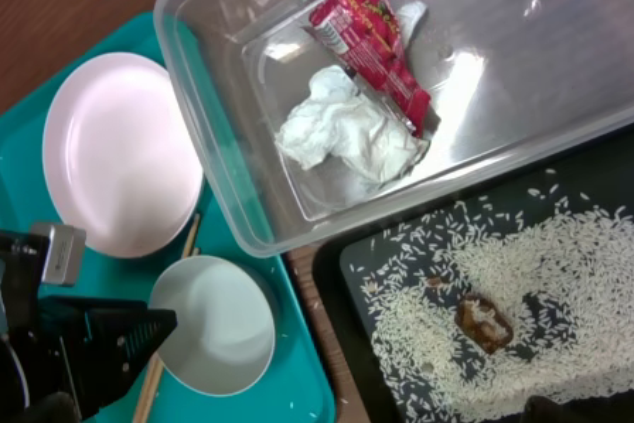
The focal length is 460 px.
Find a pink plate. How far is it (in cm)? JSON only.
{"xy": [122, 169], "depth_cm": 44.5}
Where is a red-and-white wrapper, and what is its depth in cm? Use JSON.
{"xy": [354, 21], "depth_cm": 32.4}
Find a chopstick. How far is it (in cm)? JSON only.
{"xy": [150, 395], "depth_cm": 46.9}
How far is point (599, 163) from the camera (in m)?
0.304
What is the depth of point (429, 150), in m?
0.337
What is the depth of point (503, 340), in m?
0.329
